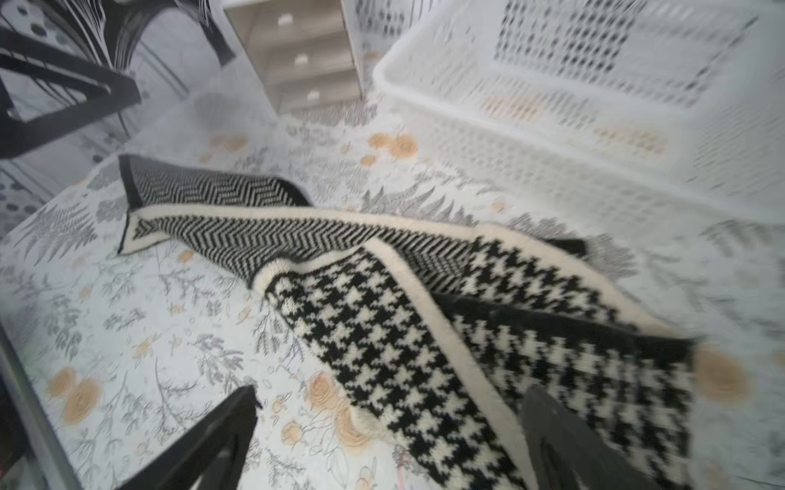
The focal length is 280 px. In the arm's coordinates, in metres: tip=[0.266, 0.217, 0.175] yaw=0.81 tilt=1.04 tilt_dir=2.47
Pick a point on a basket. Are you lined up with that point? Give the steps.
Basket: pixel (614, 106)
Where the gripper would land, going straight down: (415, 420)
Offset right in the picture ≈ 0.272 m
Offset up in the picture ≈ 0.328 m
Picture right, in the arm's axes = (cos(yaw), sin(yaw)) = (cos(0.81), sin(0.81)) = (0.689, 0.724)
Picture up, in the arm's axes = (-sin(yaw), cos(yaw)) = (-0.724, 0.689)
Move = offset right × picture right + offset up × picture up = 0.272 × (0.689, 0.724) + 0.328 × (-0.724, 0.689) = (-0.050, 0.423) m
New position = tip + move = (0.266, 0.217) + (-0.050, 0.423) = (0.216, 0.640) m
Distance to move = √((-0.050)² + 0.423²) = 0.426 m
Lined up (within 0.02 m)? 0.426 ≥ 0.02, so no
